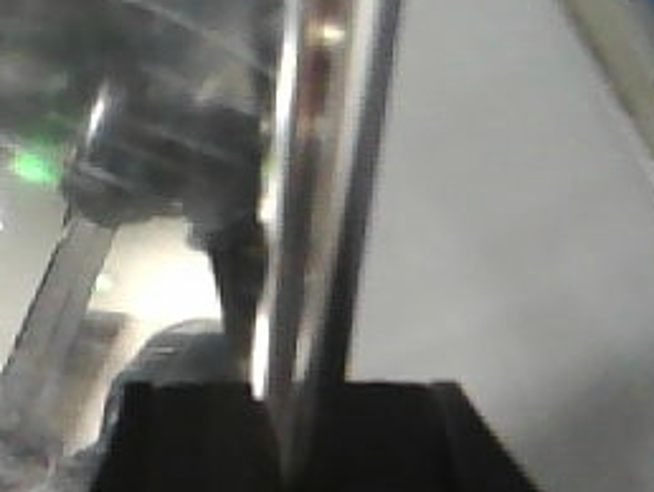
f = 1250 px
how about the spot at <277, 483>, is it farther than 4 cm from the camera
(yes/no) Yes
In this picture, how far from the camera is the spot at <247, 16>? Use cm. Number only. 15.7
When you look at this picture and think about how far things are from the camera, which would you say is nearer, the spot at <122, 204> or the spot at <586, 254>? spot at <122, 204>
